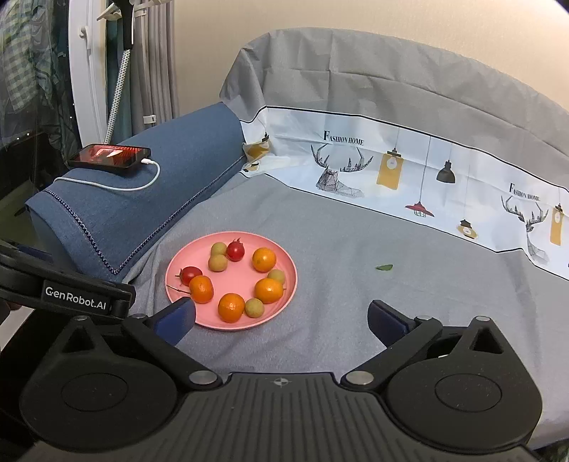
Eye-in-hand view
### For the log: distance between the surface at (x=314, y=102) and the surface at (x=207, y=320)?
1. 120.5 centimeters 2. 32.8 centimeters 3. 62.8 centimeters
3.

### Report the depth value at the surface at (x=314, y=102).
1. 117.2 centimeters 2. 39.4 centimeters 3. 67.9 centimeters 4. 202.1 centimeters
3.

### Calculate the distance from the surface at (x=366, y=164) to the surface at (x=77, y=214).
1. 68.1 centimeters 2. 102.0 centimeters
1.

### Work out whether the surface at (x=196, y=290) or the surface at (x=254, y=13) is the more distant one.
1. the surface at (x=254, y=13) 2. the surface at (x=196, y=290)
1.

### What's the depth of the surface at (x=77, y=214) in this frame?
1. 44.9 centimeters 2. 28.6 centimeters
2.

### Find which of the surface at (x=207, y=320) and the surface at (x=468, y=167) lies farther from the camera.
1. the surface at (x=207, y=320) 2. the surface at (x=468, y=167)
2.

